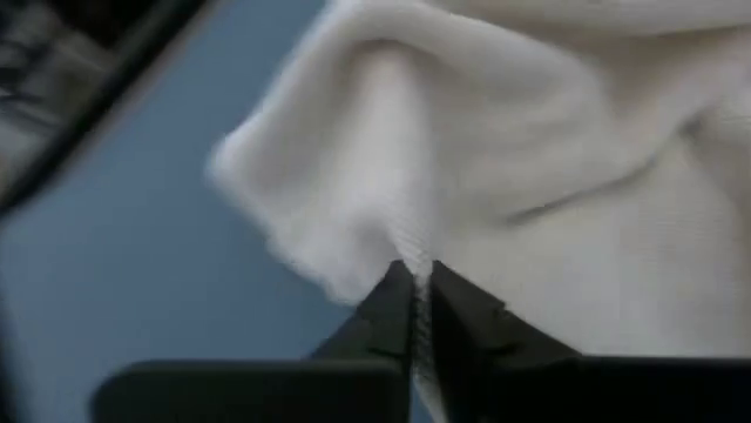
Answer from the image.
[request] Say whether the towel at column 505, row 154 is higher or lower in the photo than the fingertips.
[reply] In the photo, the towel at column 505, row 154 appears higher than the fingertips.
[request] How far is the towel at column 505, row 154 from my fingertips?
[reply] I'd put it at 6.8 centimeters.
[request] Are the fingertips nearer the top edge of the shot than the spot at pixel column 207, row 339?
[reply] Yes.
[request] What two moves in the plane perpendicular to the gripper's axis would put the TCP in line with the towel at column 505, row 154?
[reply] It's 3.8 centimeters to the right and 2.7 centimeters up in the gripper's frame.
